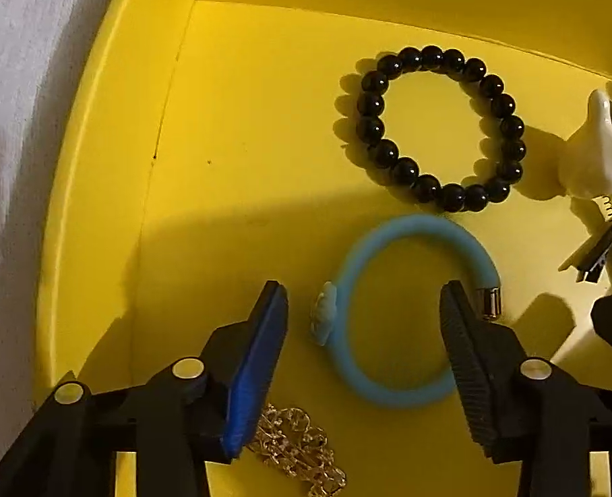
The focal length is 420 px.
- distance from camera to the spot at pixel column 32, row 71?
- roughly 12.4 centimeters
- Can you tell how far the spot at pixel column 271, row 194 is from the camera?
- roughly 13.7 centimeters
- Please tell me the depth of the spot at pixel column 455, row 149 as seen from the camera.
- roughly 14.4 centimeters
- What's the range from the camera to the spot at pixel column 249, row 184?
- roughly 13.7 centimeters
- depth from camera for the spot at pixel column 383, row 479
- roughly 12.8 centimeters
